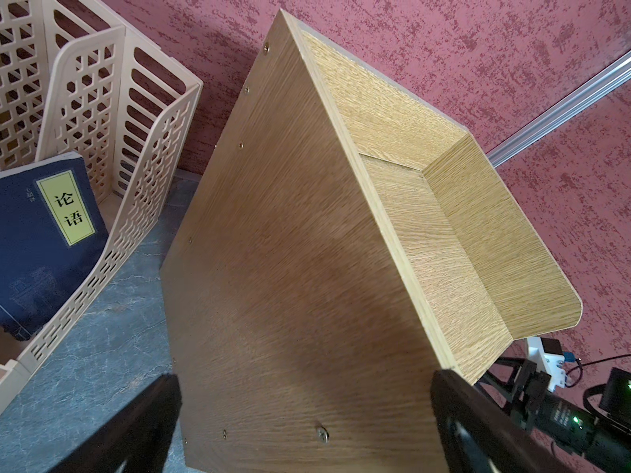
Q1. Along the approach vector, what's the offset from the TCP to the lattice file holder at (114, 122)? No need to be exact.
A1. 30 cm

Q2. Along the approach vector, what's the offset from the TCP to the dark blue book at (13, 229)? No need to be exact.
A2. 17 cm

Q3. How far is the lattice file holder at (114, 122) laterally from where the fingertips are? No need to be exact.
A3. 24 cm left

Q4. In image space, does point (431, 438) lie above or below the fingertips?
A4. Below

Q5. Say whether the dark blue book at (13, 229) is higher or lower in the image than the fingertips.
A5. Higher

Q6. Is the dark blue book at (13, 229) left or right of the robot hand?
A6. Left

